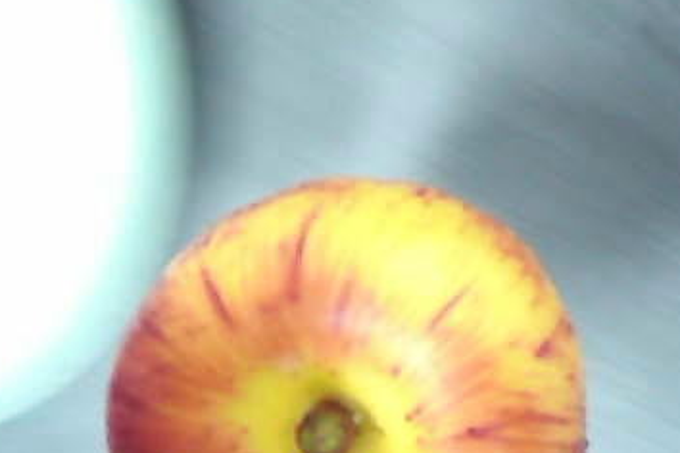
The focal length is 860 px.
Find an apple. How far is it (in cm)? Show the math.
Location: (350, 440)
Opposite edges: (108, 424), (584, 424)
Apparent size = 584 - 108 = 476 px
Actual size ≈ 6.3 cm
Distance from the camera = focal length * actual size / apparent size = 860 * 6.3 / 476 = 11.4 cm
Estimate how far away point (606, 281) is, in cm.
23.3
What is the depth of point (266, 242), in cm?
11.1
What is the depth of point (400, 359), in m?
0.11
